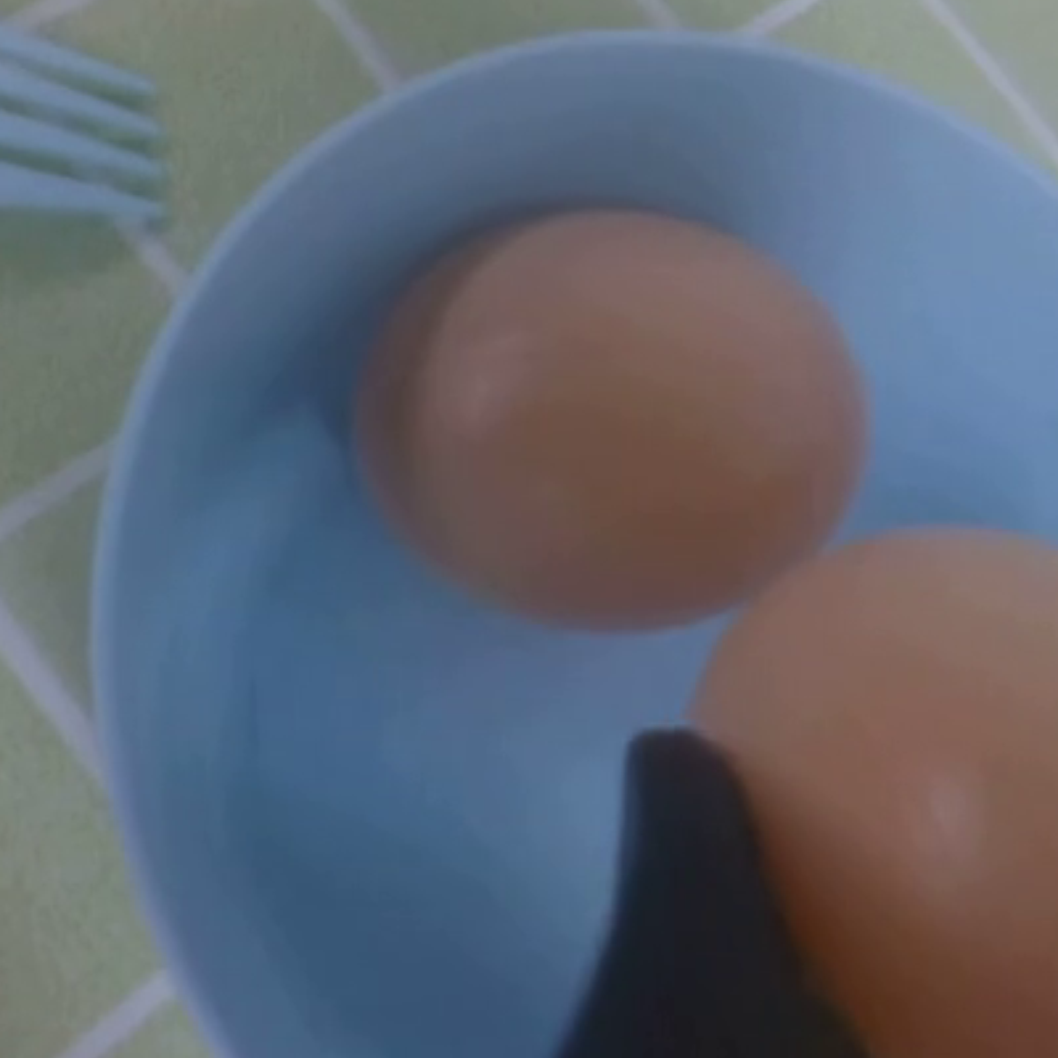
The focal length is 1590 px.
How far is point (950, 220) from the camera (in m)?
0.191
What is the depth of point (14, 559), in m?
0.179
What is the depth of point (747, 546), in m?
0.170
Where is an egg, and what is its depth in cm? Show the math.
Position in the image: (612, 421)
Endpoints: (358, 420), (863, 420)
Size in pixels = 863 - 358 = 505 px
Physical size ≈ 5.5 cm
Depth = focal length × physical size / size in pixels = 1590 × 5.5 / 505 = 17.3 cm
